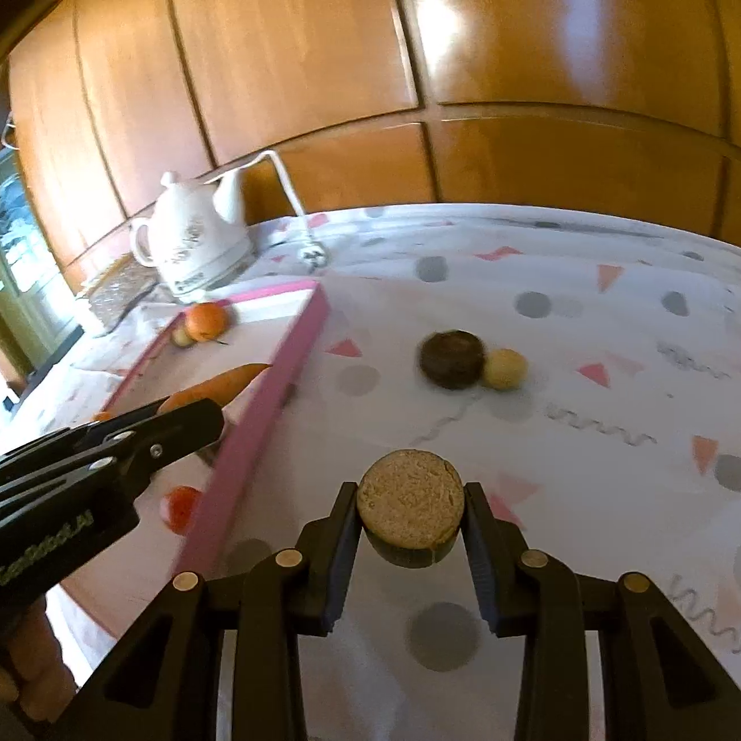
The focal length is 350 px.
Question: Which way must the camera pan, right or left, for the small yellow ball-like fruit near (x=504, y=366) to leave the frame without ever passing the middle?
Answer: left

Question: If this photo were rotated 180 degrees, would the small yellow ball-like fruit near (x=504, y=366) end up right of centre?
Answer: no

